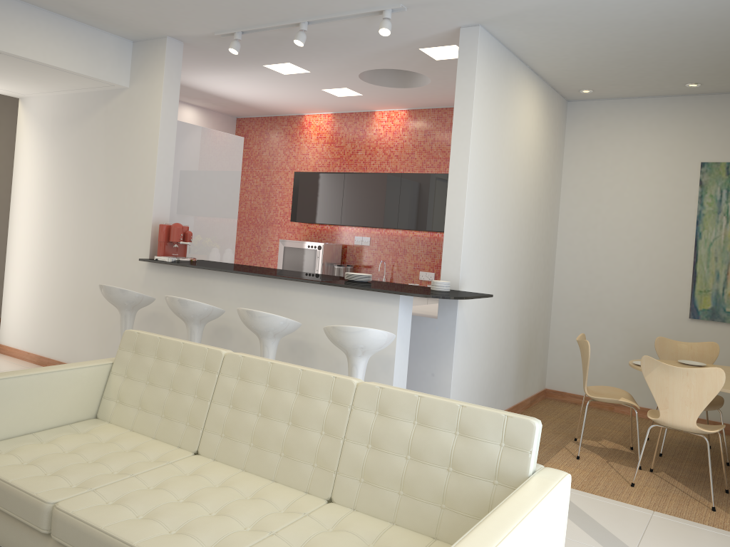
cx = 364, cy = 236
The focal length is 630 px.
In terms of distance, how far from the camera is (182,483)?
266 cm

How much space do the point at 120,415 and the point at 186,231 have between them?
2515 millimetres

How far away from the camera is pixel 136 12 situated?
16.5 ft

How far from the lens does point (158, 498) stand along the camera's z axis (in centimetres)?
250

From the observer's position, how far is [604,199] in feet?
21.4

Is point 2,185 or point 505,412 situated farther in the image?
point 2,185

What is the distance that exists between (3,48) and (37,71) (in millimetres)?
600

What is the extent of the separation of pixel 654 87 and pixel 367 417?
4.85 m

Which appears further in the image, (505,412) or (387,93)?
(387,93)

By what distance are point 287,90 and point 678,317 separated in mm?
4810

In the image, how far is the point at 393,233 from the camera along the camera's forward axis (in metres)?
7.85

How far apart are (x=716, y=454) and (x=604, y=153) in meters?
3.01

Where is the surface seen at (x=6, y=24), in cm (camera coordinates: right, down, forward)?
(-277, -164, 489)

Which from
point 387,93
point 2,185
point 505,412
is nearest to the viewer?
point 505,412

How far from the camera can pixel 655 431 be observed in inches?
226

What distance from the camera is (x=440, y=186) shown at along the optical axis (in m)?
7.14

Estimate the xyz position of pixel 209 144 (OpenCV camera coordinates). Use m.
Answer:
(-1.56, -0.92, 6.32)

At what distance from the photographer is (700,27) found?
14.4ft

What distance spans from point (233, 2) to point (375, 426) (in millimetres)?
3386

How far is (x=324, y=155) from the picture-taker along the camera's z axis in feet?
27.8

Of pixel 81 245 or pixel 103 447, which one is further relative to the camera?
pixel 81 245

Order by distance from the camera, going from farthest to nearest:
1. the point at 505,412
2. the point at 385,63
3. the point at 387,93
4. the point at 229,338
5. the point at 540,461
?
1. the point at 387,93
2. the point at 385,63
3. the point at 229,338
4. the point at 540,461
5. the point at 505,412

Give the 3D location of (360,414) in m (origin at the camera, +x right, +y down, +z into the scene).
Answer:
(-0.02, 0.75, 2.65)
